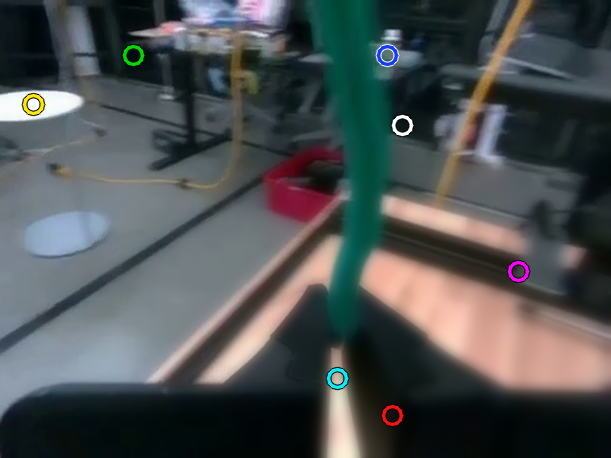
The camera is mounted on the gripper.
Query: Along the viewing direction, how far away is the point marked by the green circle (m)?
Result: 4.37 meters.
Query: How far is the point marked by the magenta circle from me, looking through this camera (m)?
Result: 0.59 meters.
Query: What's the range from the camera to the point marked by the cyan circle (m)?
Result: 0.09 meters.
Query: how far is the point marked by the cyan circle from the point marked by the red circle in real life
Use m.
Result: 0.03 meters.
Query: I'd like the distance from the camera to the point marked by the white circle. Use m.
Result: 3.65 meters.
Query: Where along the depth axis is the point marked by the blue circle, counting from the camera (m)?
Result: 1.77 meters.
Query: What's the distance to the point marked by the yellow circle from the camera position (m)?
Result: 1.63 meters.
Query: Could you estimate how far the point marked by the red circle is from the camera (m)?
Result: 0.06 meters.
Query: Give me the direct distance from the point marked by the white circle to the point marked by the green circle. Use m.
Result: 2.98 meters.
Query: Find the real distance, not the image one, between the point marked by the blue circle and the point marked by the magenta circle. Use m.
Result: 1.42 meters.
